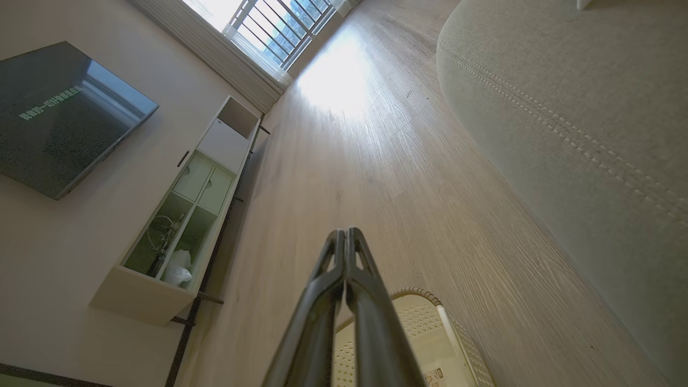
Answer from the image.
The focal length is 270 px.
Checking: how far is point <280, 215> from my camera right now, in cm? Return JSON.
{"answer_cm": 140.1}
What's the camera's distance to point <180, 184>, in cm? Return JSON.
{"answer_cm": 147.5}
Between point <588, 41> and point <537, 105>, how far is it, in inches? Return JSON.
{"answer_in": 2.0}
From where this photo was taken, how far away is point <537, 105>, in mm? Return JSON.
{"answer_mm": 212}
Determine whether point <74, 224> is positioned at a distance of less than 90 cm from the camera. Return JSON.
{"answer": false}
